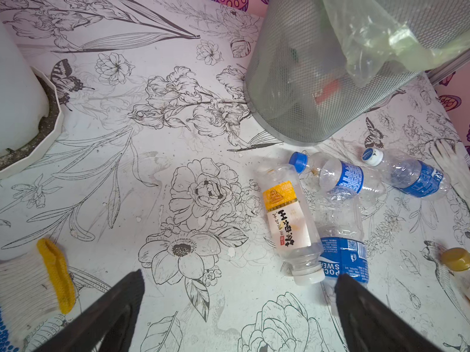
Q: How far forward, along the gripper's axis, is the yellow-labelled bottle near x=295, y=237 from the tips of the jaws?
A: The axial distance from the jaws to the yellow-labelled bottle near x=295, y=237 is 0.137 m.
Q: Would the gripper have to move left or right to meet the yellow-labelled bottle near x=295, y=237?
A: To line up with the yellow-labelled bottle near x=295, y=237, the gripper must shift right.
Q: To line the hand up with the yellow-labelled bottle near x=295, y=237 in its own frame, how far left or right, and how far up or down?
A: The in-plane displacement from the gripper axis to the yellow-labelled bottle near x=295, y=237 amounts to 0.074 m to the right and 0.104 m down.
